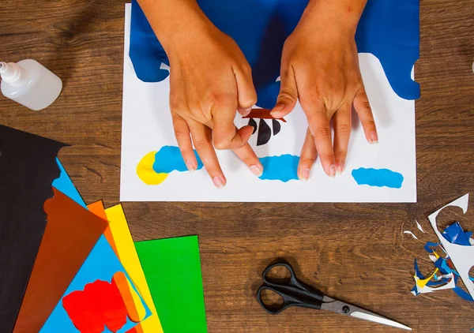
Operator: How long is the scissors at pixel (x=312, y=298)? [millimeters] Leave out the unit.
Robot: 158
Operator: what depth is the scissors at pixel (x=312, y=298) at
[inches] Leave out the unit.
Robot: 27.5
